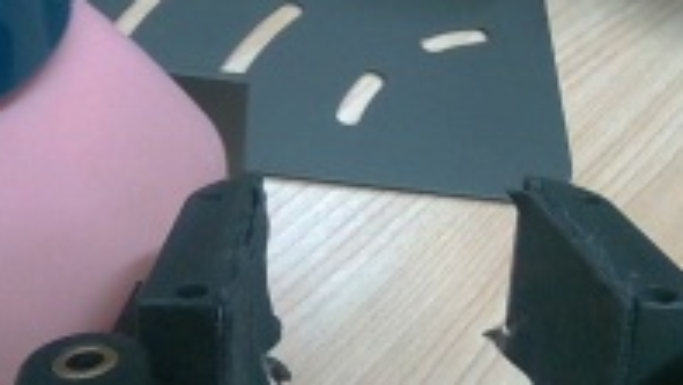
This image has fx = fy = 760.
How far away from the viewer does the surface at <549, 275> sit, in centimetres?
About 9.4 centimetres from the camera.
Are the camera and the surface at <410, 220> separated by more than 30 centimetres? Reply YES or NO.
NO
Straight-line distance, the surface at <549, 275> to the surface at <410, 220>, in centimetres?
12.5 centimetres
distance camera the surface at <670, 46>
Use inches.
The surface at <670, 46> sits about 10.9 inches away.
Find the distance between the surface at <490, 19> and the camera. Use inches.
10.7 inches, roughly.
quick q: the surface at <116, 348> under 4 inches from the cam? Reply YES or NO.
YES
